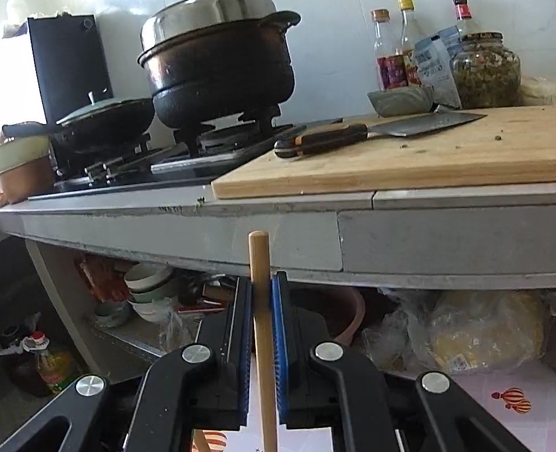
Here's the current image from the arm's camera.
Question: what is distance of the spot at (165, 19) to the camera
Answer: ~476 millimetres

Question: Tell me which of the spot at (18, 313) and the spot at (468, 251) is more distant from the lens.
Answer: The spot at (18, 313)

Question: what depth is the spot at (317, 263) at
Answer: ~312 millimetres

Question: Tell me: the spot at (136, 243) or the spot at (407, 339), which is nearer the camera?
Answer: The spot at (136, 243)

Question: Work out how far the spot at (165, 19) is from the spot at (90, 316).
Answer: ~915 millimetres

Question: 440 millimetres: is the spot at (90, 316) farther than that from the camera? Answer yes or no.
Answer: Yes

